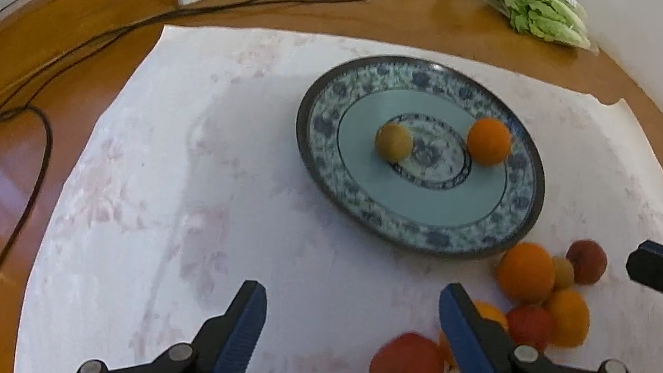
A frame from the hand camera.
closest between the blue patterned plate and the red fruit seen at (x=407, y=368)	The red fruit.
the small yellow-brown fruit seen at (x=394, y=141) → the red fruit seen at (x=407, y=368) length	13 centimetres.
